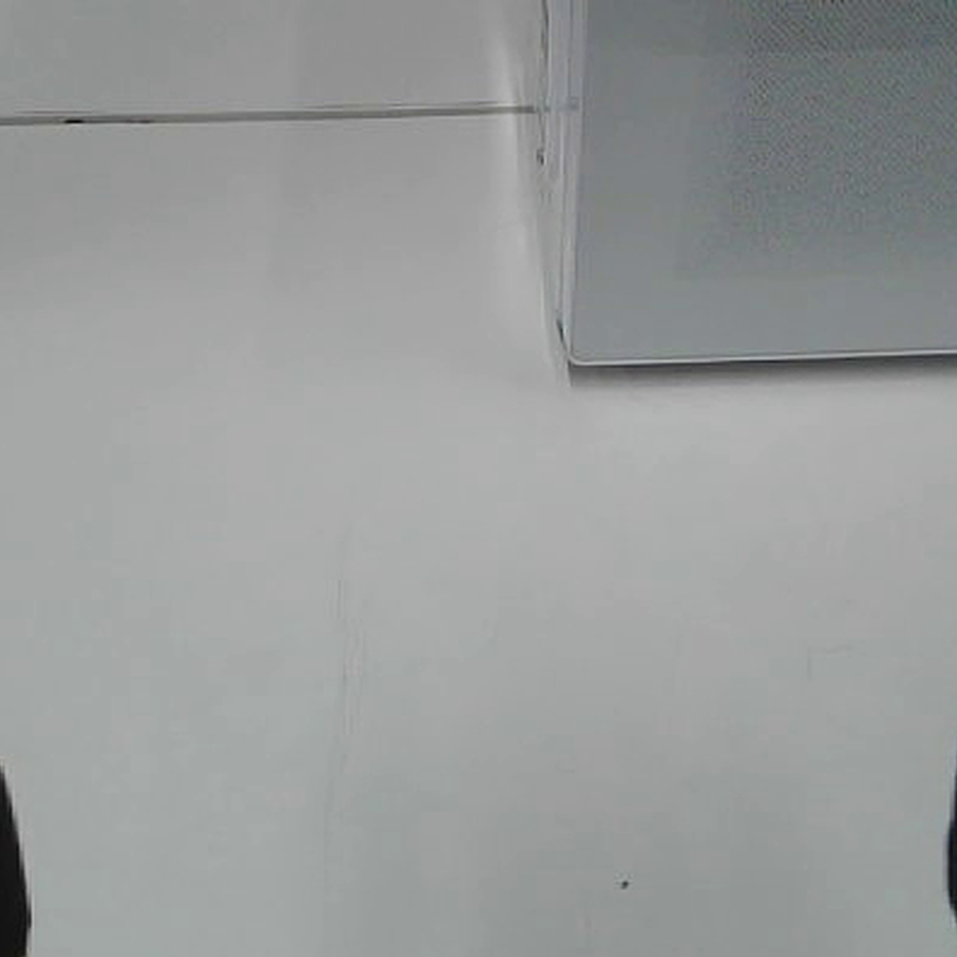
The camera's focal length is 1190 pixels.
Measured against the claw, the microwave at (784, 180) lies right.
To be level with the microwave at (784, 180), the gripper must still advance 0.379 m.
